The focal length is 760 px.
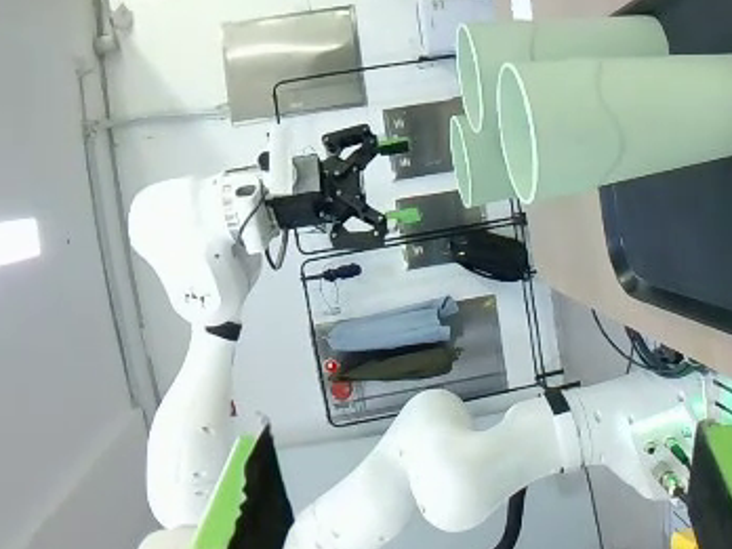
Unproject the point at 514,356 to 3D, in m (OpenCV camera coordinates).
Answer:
(0.859, 0.484, 4.391)

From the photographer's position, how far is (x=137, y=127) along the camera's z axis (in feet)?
14.314

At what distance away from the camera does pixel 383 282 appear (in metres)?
4.344

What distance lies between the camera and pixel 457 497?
926mm

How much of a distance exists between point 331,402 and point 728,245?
3.882 meters

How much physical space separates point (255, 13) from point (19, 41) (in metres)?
1.476

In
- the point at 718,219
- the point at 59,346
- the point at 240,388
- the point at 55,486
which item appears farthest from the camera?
the point at 240,388

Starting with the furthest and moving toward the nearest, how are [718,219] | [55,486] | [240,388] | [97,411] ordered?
1. [240,388]
2. [97,411]
3. [55,486]
4. [718,219]

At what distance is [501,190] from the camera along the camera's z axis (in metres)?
0.657

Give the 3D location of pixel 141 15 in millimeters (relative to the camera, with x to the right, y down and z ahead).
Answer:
(-1386, -1528, 4310)

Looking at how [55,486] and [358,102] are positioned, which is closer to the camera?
[55,486]

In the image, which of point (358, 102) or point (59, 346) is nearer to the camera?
point (59, 346)

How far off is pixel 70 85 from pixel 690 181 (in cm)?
397.9

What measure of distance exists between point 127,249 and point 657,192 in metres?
4.079

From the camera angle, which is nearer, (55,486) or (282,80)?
(55,486)

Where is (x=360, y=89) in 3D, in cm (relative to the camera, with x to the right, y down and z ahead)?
(-4.3, -105.4, 428.8)

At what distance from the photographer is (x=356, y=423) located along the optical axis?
14.392 ft

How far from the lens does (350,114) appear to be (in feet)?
14.139

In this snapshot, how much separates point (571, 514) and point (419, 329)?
5.362ft

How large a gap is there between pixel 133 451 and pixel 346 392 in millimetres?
1250

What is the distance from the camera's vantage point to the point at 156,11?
14.122 ft

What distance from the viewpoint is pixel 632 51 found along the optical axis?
1.763 feet

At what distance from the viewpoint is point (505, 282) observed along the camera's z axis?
4.295m
